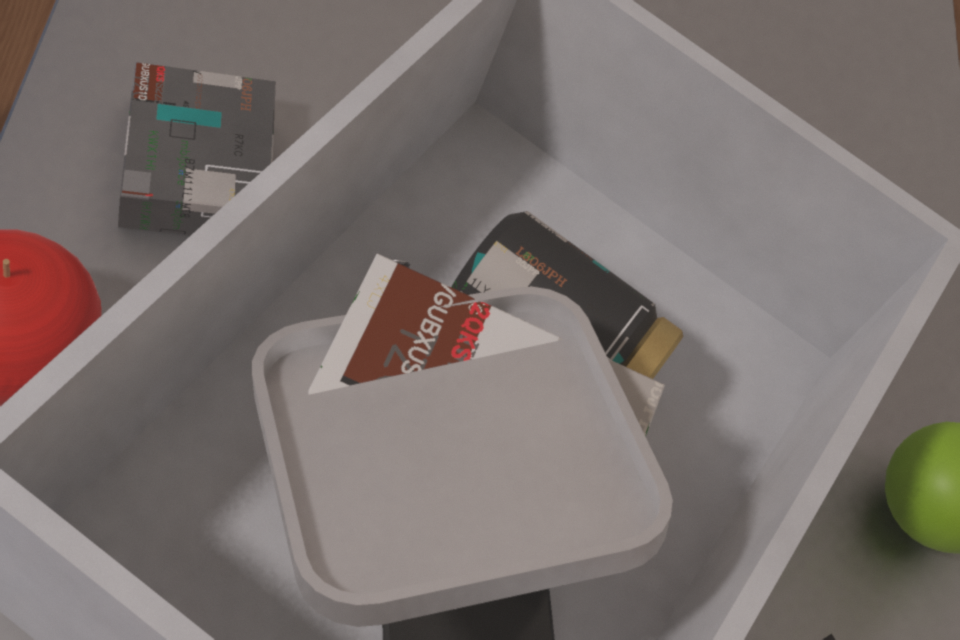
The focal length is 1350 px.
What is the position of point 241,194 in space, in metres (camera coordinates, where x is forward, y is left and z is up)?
(0.540, 0.096, 0.050)

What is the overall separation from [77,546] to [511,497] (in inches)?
6.13

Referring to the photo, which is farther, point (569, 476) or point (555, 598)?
point (555, 598)

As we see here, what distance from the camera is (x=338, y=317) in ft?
1.808

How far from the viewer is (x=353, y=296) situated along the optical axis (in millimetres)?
669

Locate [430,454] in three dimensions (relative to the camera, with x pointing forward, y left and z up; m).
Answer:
(0.516, 0.019, -0.051)

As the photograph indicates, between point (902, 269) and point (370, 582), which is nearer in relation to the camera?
point (370, 582)

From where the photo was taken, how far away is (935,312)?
30.31 inches

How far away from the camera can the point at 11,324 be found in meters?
0.544

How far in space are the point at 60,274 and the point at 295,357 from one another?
10.6cm

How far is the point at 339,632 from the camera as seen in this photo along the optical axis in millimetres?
581

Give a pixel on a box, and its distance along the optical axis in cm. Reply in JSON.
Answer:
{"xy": [191, 145], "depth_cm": 65.8}

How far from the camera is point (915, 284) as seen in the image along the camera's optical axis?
0.630 m

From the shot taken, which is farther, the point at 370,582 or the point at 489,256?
the point at 489,256

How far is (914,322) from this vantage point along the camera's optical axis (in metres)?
0.600

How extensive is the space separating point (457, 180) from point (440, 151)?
0.020 meters

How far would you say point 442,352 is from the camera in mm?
551

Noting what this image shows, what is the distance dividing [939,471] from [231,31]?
43.4cm
